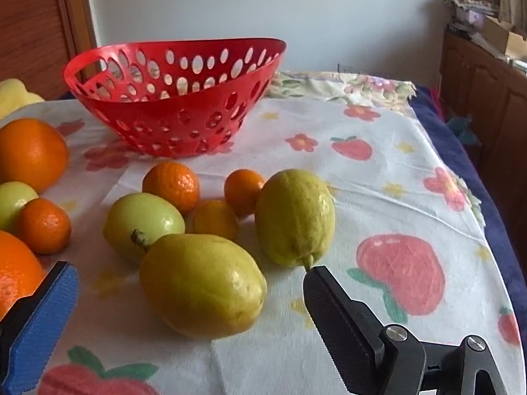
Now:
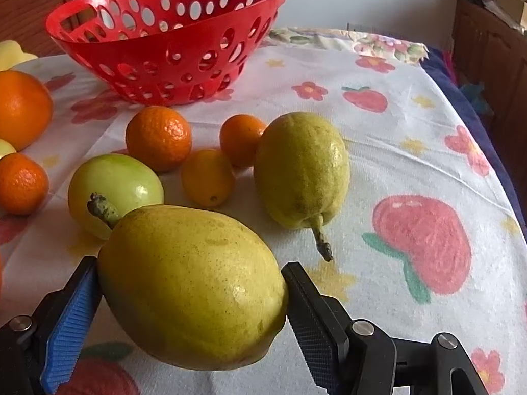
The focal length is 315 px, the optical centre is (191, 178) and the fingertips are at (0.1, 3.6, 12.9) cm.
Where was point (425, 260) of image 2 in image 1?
[402, 288]
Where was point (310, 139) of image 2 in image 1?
[302, 193]
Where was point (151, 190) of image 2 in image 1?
[175, 222]
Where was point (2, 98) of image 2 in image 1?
[24, 145]
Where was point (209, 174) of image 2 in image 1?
[216, 221]
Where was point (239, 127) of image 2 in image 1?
[241, 180]
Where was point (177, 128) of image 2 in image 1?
[189, 181]
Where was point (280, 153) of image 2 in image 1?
[277, 204]
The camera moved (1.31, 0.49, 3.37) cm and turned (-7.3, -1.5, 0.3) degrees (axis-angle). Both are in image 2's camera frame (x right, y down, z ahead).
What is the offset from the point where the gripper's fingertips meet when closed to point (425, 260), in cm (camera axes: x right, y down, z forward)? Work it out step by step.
Same point in image 1: (402, 288)
Lens distortion: too large to triangulate
Depth ~ 14.3 cm
Right of the camera ~ 13.8 cm
Down from the camera ~ 4.9 cm
From the fingertips = (right, down, depth) - fingertips = (13.8, 4.9, 14.3) - (0.1, 3.6, 12.9) = (13.7, 1.3, 1.4) cm
Between the fingers? no
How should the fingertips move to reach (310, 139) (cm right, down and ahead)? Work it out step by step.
Same point in image 1: (302, 193)
Lens distortion: too large to triangulate
Depth ~ 15.0 cm
Right of the camera ~ 6.0 cm
Down from the camera ~ -2.0 cm
From the fingertips = (right, down, depth) - fingertips = (6.0, -2.0, 15.0) - (0.1, 3.6, 12.9) = (5.9, -5.6, 2.1) cm
Between the fingers? no
